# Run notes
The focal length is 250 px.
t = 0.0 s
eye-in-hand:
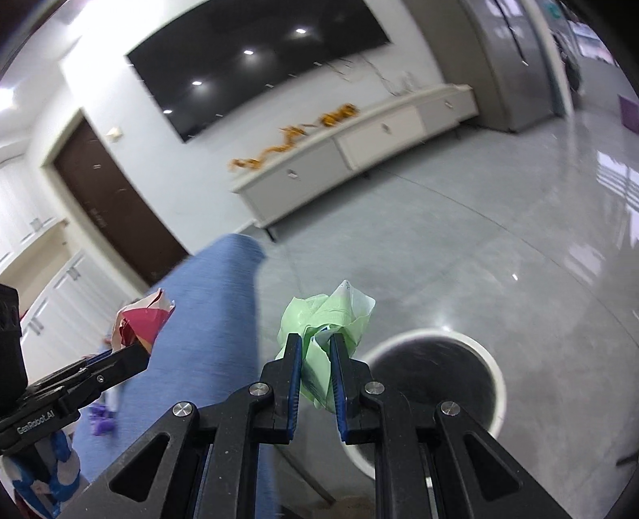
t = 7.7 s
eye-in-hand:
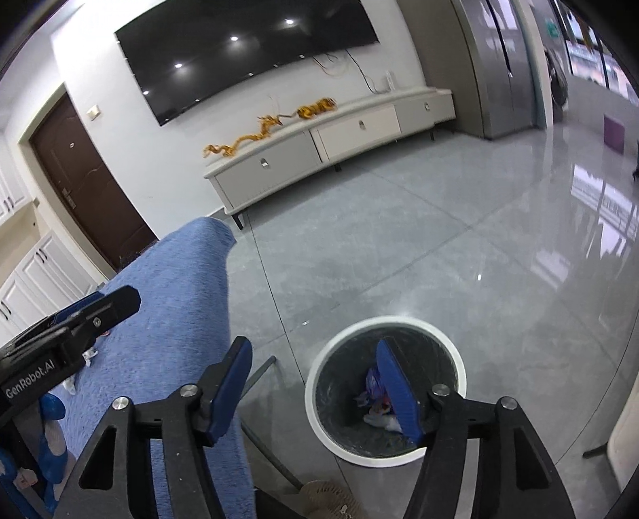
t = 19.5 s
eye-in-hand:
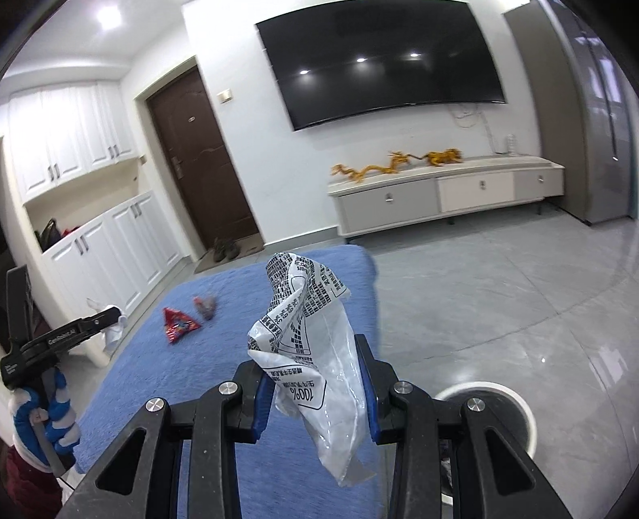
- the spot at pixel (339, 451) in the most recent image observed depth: 7.7 centimeters.
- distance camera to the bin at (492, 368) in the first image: 26.2 centimeters.
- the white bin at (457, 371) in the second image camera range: 29.8 centimeters.
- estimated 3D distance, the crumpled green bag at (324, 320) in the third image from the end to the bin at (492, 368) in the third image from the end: 30.0 centimeters.
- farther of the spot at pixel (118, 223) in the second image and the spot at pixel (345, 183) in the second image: The spot at pixel (118, 223) in the second image.
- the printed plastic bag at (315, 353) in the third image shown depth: 9.8 centimeters.
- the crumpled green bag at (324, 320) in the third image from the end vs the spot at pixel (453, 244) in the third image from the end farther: The spot at pixel (453, 244) in the third image from the end.
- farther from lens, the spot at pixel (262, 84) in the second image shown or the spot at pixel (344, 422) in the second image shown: The spot at pixel (262, 84) in the second image shown.
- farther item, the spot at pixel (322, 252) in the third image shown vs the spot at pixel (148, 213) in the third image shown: The spot at pixel (148, 213) in the third image shown.
